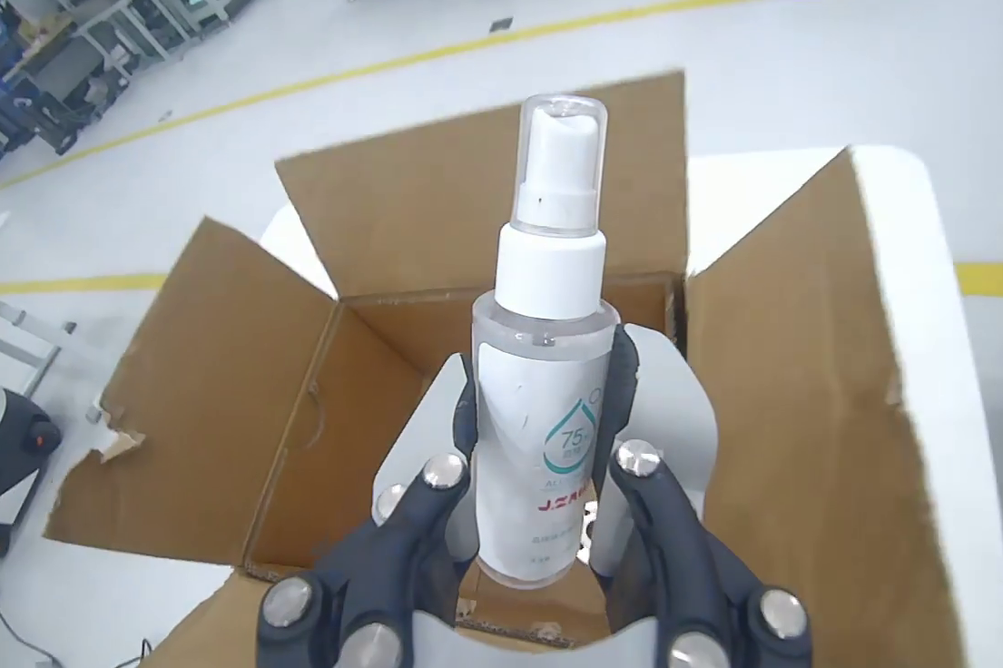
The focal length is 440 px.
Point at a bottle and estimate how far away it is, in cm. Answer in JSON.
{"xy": [543, 329], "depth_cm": 10.4}
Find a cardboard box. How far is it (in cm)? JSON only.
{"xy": [268, 396], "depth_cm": 33.7}
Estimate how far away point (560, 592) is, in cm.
37.8
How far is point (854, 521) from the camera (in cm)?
14.5
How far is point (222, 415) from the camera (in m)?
0.30
